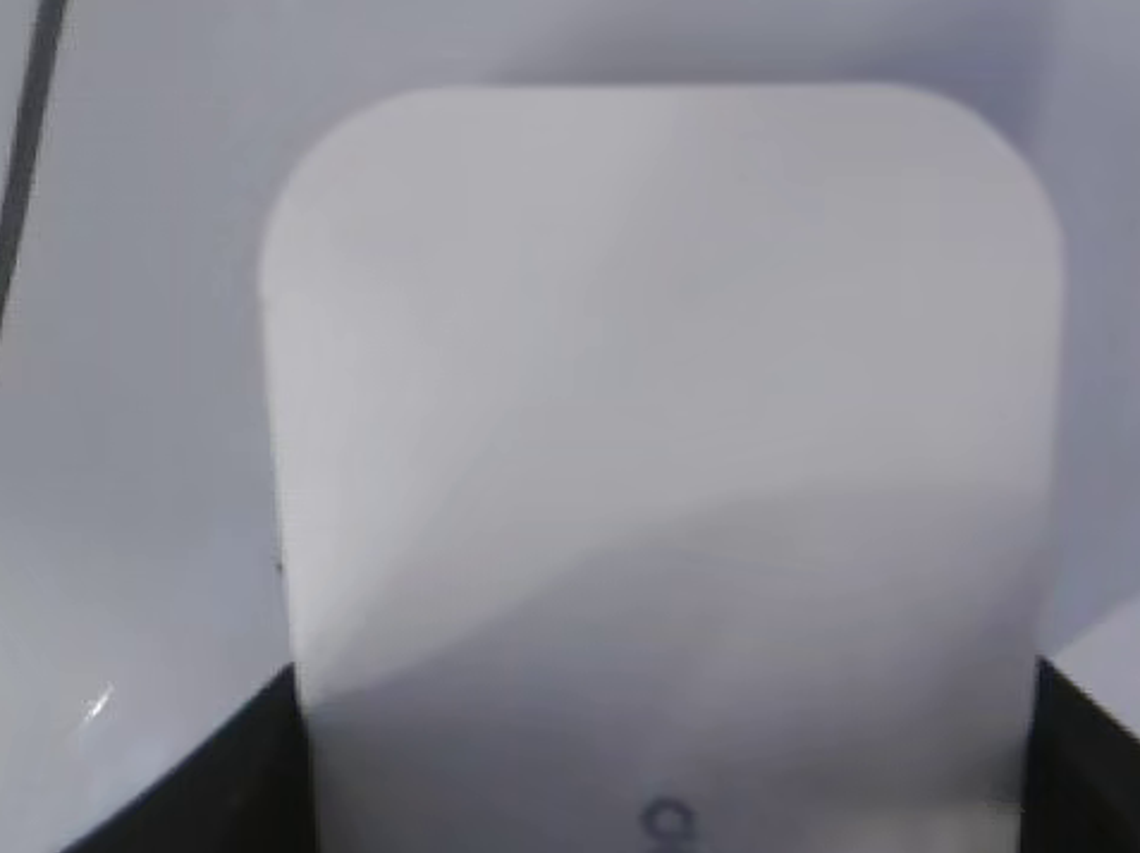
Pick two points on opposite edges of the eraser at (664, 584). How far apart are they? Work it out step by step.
Physical size ≈ 6.3 cm
Endpoints: (285, 584), (1045, 584)
Size in the image = 1045 - 285 = 760 px
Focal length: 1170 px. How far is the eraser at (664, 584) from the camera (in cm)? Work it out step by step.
Distance from the camera = focal length × physical size / size in the image = 1170 × 6.3 / 760 = 9.7 cm
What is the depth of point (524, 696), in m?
0.099
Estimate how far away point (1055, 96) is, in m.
0.119
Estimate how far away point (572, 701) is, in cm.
9.9
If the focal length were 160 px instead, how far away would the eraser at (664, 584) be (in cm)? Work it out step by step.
Distance from the camera = focal length × physical size / size in the image = 160 × 6.3 / 760 = 1.3 cm
